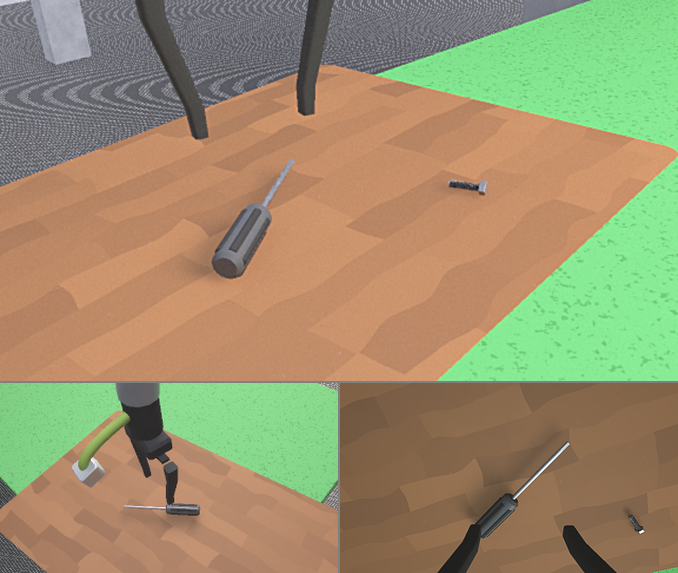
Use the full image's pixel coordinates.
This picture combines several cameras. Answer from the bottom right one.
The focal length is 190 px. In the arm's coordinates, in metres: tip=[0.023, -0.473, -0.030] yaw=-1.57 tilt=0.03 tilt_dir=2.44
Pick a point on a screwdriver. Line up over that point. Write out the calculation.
Screwdriver: pixel (510, 501)
Where the gripper would land: (519, 494)
Offset right in the image ≈ -0.010 m
Offset up in the image ≈ -0.005 m
Image right, in the arm's axes = (cos(yaw), sin(yaw)) = (cos(-1.57), sin(-1.57)) = (0.001, -1.000)
Image up, in the arm's axes = (-sin(yaw), cos(yaw)) = (1.000, 0.001)
Move = offset right · image right + offset up · image up = -0.010 · (0.001, -1.000) + (-0.005) · (1.000, 0.001) = (-0.005, 0.010) m
Target = tip + move = (0.023, -0.473) + (-0.005, 0.010) = (0.018, -0.463) m
Distance to move = √((-0.005)² + 0.010²) = 0.011 m
Already lined up (within 0.02 m)? 0.011 < 0.02, so yes
